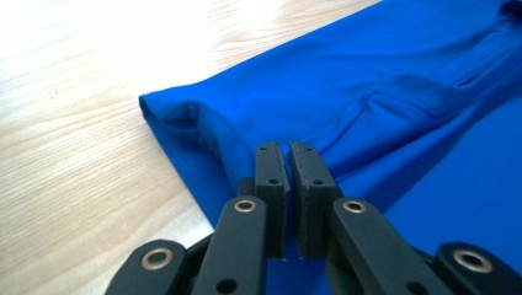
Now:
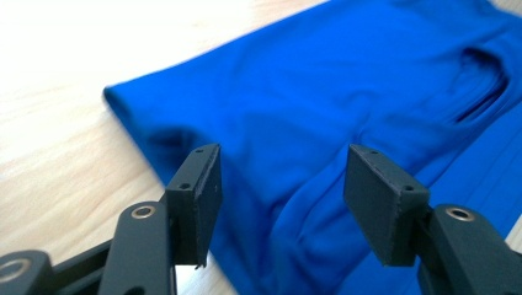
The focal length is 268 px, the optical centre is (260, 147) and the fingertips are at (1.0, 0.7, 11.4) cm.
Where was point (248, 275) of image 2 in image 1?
out of view
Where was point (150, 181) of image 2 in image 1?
[189, 200]
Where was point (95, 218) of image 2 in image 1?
[143, 230]
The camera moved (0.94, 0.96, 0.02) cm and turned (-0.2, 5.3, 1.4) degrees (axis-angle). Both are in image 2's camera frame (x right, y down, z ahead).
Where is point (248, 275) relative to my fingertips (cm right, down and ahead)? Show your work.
Match in image 1: out of view, so can't triangulate
Depth ≈ 10.5 cm
Right of the camera = (x - centre x) * depth / focal length = (248 - 260) * 10.5 / 268 = -0.5 cm
Down from the camera = (y - centre y) * depth / focal length = (275 - 147) * 10.5 / 268 = 5.0 cm
From the fingertips = (right, down, depth) - fingertips = (-0.5, 5.0, 10.5) - (1.0, 0.7, 11.4) = (-1.5, 4.3, -0.9) cm
Between the fingers? no
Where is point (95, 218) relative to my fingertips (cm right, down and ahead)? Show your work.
Match in image 1: (143, 230)
Lens distortion: small
With the camera's turn undone = (143, 230) rotated by (0.2, -5.3, -1.4) degrees = (115, 236)
Parallax in x = 115 - 95 = 20 px
Pixels from centre = 115 - 260 = -145 px
Depth = (focal length * move right - pixels from centre * move ahead) / parallax = (268 * 0.94 - (-145) * 0.02) / 20 = (251.92 - (-2.9)) / 20 = 254.82 / 20 = 12.7 cm
Right of the camera = (x - centre x) * depth / focal length = (95 - 260) * 12.7 / 268 = -7.8 cm
Down from the camera = (y - centre y) * depth / focal length = (218 - 147) * 12.7 / 268 = 3.4 cm
From the fingertips = (right, down, depth) - fingertips = (-7.8, 3.4, 12.7) - (1.0, 0.7, 11.4) = (-8.8, 2.7, 1.3) cm
Between the fingers? no
